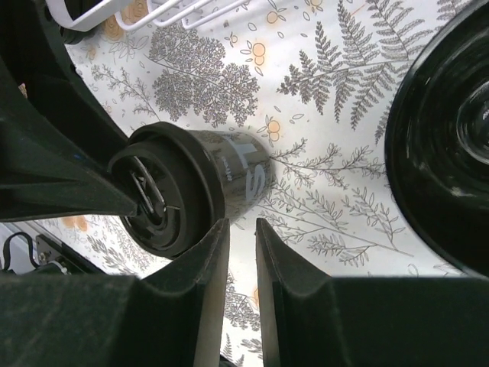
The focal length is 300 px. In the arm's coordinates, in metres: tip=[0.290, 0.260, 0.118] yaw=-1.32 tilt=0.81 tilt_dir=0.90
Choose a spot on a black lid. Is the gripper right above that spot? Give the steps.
Black lid: pixel (172, 221)
Where the gripper would land: (315, 183)
Gap right in the image ≈ -0.040 m
Gap up in the image ≈ -0.003 m
Image right, in the arm's axes = (cos(yaw), sin(yaw)) = (cos(-1.32), sin(-1.32)) = (0.248, -0.969)
Image up, in the arm's axes = (-sin(yaw), cos(yaw)) = (0.969, 0.248)
Move = gap right × image right + gap up × image up = -0.040 × (0.248, -0.969) + (-0.003) × (0.969, 0.248) = (-0.013, 0.038) m
Goal = tip + move = (0.290, 0.260) + (-0.013, 0.038) = (0.277, 0.298) m
Length of the move = √((-0.013)² + 0.038²) = 0.040 m
Lined up (within 0.02 m)? 0.040 ≥ 0.02, so no
